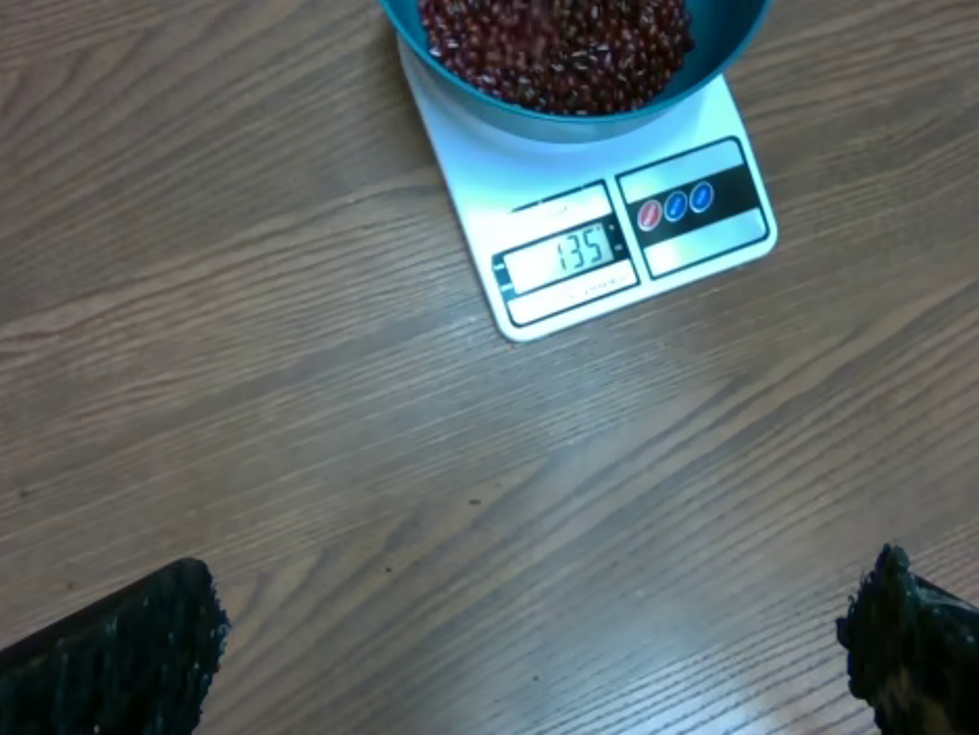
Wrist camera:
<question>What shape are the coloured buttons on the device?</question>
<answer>The buttons are round.</answer>
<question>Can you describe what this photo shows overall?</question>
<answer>A blue bowl of small dark red beans sits on a white digital kitchen scale near the top of the view. The scale rests on a brown wood-grain surface that is otherwise mostly empty. Dark gripper fingers show at the two lower corners.</answer>
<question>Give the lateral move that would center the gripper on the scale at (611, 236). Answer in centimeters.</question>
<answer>3.1 centimetres to the right</answer>
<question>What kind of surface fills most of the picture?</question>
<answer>Brown wood grain</answer>
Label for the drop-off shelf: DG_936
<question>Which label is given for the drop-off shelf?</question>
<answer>DG_936</answer>
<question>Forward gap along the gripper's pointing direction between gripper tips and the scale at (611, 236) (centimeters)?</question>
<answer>26.1 centimetres</answer>
